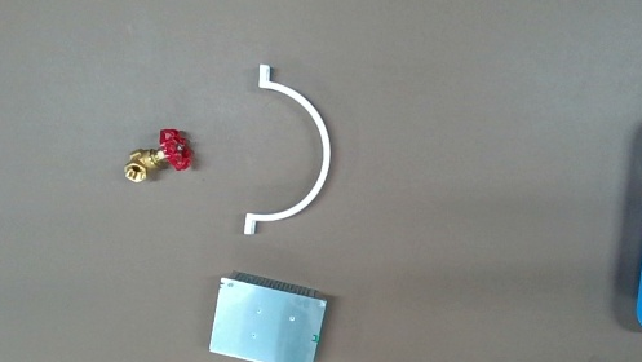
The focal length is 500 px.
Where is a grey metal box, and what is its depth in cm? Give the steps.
Location: (268, 321)
Opposite edges: (216, 309), (319, 333)
Apparent size = sqrt((319 - 216)^2 + (333 - 309)^2) = 106 px
Actual size: about 13.0 cm
Depth = focal length * actual size / apparent size = 500 * 13.0 / 106 = 61.3 cm
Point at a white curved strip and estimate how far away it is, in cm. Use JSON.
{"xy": [265, 83], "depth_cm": 57.6}
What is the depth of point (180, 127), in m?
0.61
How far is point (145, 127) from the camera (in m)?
0.61
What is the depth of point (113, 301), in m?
0.66
